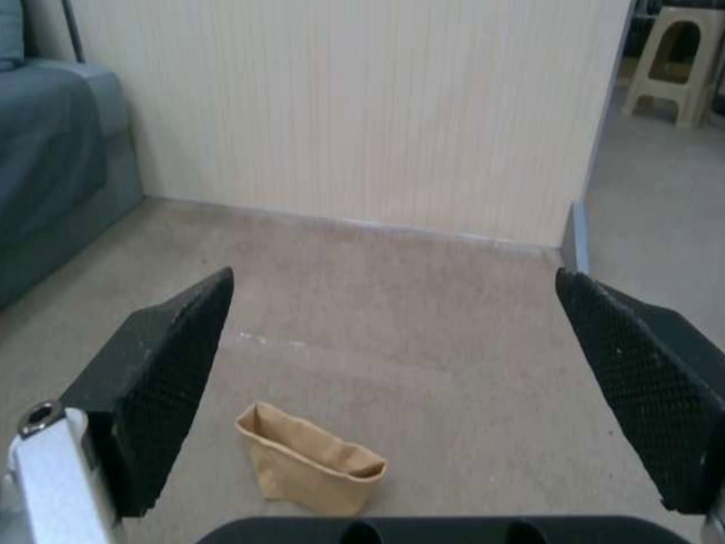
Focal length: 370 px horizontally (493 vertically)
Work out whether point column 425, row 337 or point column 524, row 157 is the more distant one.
point column 524, row 157

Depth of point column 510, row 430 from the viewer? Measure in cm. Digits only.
60.4

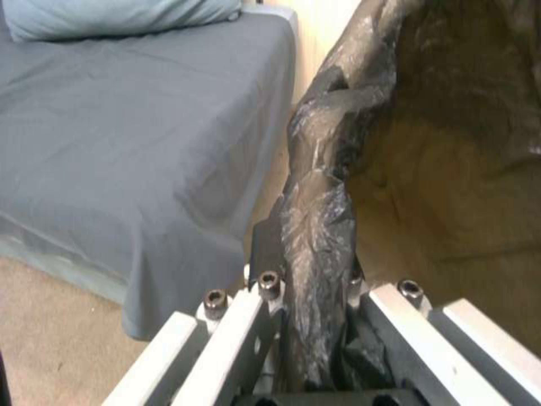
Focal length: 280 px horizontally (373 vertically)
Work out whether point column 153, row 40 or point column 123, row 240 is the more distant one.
point column 153, row 40

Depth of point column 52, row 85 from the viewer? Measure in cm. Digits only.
58.8

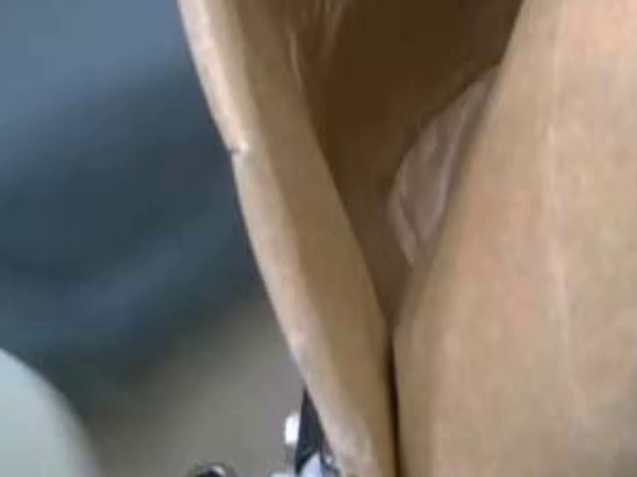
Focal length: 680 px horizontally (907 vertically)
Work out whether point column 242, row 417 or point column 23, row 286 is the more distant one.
point column 242, row 417

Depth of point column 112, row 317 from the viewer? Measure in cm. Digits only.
70.1

